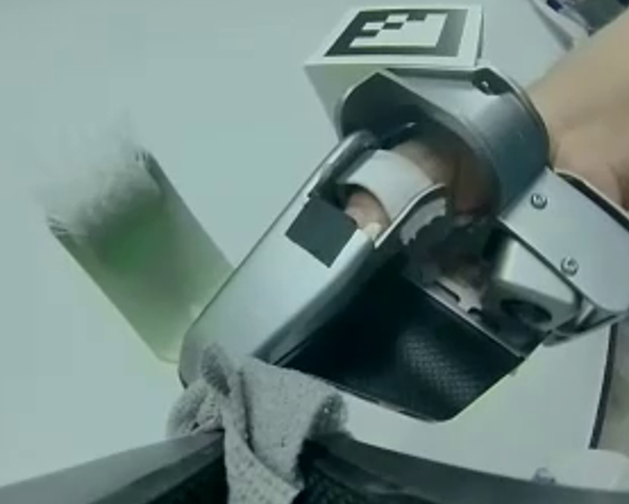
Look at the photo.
> Guess how far point <312, 5> is from the lens. Use cm.
82.8 cm
> depth from camera for point <555, 98>
Use cm.
12.4 cm
> What's the range from the camera to point <500, 341> in cm?
13.0 cm
> Tell me how far into the scene point <248, 273> sits, measured from the camera. Use cm.
10.6 cm
> Quick one: point <468, 312> or point <434, 130>, which is farther out from the camera?
point <468, 312>
> Please report the distance between the lens and point <391, 198>. Use cm.
11.0 cm
